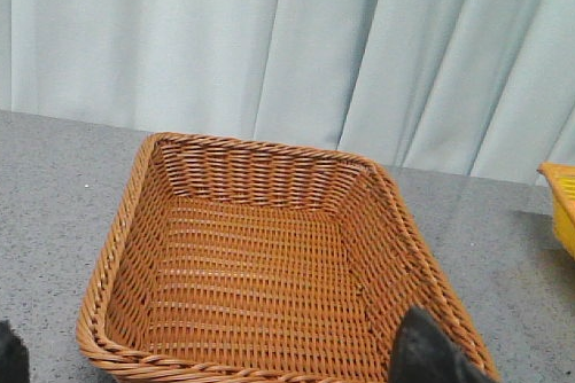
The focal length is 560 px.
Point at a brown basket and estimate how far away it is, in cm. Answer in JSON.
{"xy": [262, 268], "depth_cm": 48.6}
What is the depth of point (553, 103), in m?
0.721
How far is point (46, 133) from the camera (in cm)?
69.8
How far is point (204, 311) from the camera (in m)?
0.425
